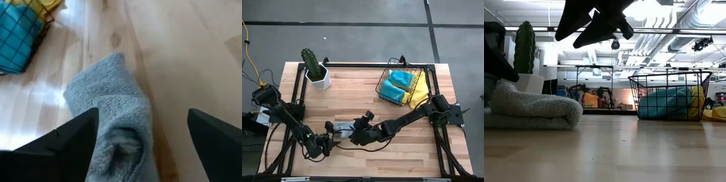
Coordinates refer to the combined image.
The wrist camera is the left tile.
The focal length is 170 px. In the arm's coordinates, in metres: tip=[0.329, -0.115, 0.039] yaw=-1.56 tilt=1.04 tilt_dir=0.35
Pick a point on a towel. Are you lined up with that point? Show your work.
Towel: at (113, 115)
Where the gripper would land, going straight down: (176, 141)
Gap right in the picture ≈ -0.039 m
Gap up in the picture ≈ 0.018 m
Picture right, in the arm's axes = (cos(yaw), sin(yaw)) = (cos(-1.56), sin(-1.56)) = (0.011, -1.000)
Picture up, in the arm's axes = (-sin(yaw), cos(yaw)) = (1.000, 0.011)
Move = gap right × picture right + gap up × picture up = -0.039 × (0.011, -1.000) + 0.018 × (1.000, 0.011) = (0.018, 0.039) m
Target = tip + move = (0.329, -0.115) + (0.018, 0.039) = (0.347, -0.076) m
Distance to move = √(0.018² + 0.039²) = 0.043 m
Lined up (within 0.02 m)? 0.043 ≥ 0.02, so no
